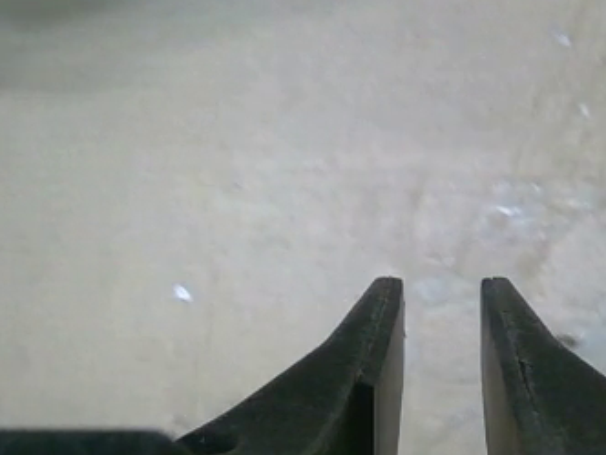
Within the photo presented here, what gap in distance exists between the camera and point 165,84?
0.785 ft

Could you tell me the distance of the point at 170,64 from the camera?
9.29 inches

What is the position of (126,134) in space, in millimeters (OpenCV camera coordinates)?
(-51, -28, 250)

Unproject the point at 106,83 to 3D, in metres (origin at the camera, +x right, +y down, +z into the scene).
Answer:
(-0.056, -0.043, 0.246)

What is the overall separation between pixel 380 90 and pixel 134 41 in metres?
0.074

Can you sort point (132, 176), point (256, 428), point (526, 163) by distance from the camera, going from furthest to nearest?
1. point (132, 176)
2. point (526, 163)
3. point (256, 428)

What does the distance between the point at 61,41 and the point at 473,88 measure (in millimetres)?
123

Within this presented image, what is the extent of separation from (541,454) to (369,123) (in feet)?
0.519

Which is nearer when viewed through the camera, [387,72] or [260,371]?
[387,72]

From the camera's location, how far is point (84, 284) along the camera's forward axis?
27.9 cm

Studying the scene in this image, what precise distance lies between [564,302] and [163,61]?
13.3cm

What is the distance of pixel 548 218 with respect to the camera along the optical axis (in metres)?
0.208

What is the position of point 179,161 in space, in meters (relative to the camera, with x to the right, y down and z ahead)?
(-0.035, -0.020, 0.247)

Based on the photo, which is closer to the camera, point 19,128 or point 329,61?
point 329,61

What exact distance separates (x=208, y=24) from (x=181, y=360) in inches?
4.45

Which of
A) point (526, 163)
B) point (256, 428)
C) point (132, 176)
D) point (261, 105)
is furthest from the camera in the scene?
point (132, 176)

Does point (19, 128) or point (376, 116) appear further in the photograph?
point (19, 128)

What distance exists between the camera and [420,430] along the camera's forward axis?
0.822 ft

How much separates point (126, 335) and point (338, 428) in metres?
0.210

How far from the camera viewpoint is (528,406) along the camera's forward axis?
3.27 inches

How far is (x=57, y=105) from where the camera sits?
0.256 metres

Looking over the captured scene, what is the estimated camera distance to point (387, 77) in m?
0.211

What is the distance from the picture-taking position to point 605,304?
0.211 m
